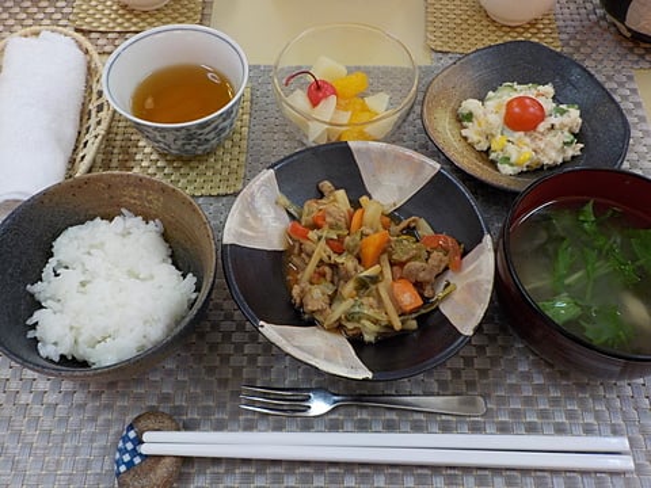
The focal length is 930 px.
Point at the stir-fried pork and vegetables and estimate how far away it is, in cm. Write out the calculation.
Position in the image: (364, 265)
Edge pixels: (288, 236), (449, 293)
Size in the image = √((449 - 288)² + (293 - 236)²) = 171 px
Real size ≈ 8.8 cm
Distance from the camera = focal length × real size / size in the image = 930 × 8.8 / 171 = 47.9 cm
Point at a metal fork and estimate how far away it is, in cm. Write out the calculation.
Position in the image: (330, 401)
Edge pixels: (240, 396), (484, 404)
Size in the image = √((484 - 240)² + (404 - 396)²) = 244 px
Real size ≈ 12.1 cm
Distance from the camera = focal length × real size / size in the image = 930 × 12.1 / 244 = 46.1 cm
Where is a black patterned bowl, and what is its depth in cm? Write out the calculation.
Position in the image: (381, 185)
Edge pixels: (224, 228), (490, 282)
Size in the image = √((490 - 224)² + (282 - 228)²) = 271 px
Real size ≈ 14.1 cm
Distance from the camera = focal length × real size / size in the image = 930 × 14.1 / 271 = 48.4 cm
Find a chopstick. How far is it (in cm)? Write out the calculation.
Position in the image: (404, 448)
Edge pixels: (144, 443), (632, 460)
Size in the image = √((632 - 144)² + (460 - 443)²) = 488 px
Real size ≈ 22.9 cm
Distance from the camera = focal length × real size / size in the image = 930 × 22.9 / 488 = 43.6 cm
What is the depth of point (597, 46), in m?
0.623
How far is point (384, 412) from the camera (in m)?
0.462
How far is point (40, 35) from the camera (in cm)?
56.9
